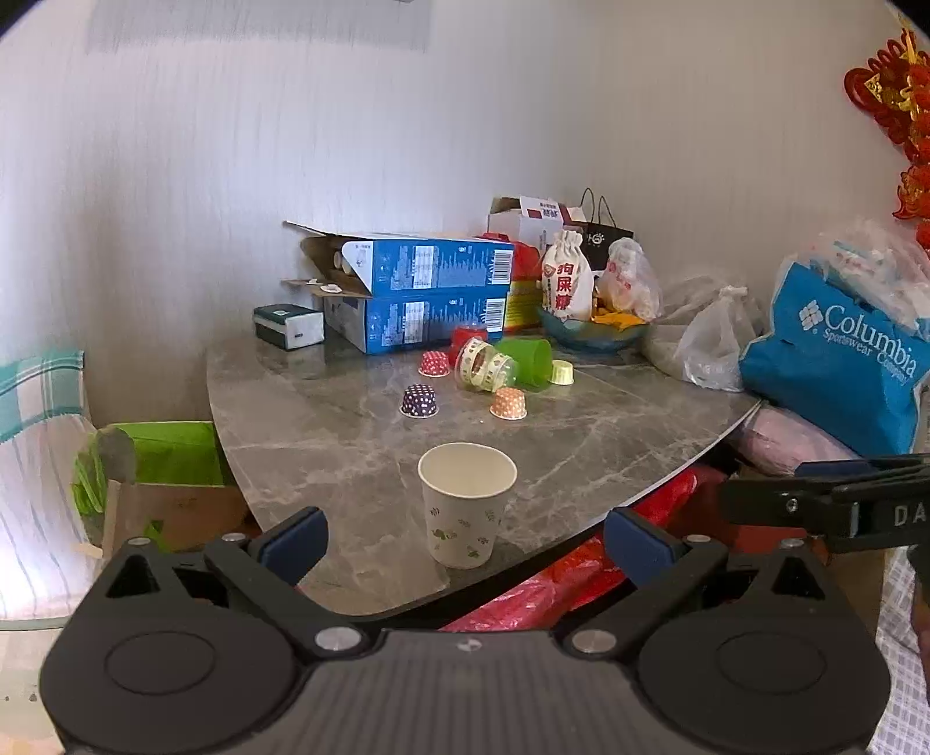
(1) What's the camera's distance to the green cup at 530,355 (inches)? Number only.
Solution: 24.9
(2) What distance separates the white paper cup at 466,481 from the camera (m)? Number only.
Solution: 0.330
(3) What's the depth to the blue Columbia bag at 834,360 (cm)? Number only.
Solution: 53.9
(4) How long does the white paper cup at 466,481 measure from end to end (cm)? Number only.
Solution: 9.5
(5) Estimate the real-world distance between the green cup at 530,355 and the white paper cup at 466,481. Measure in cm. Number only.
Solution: 34.5
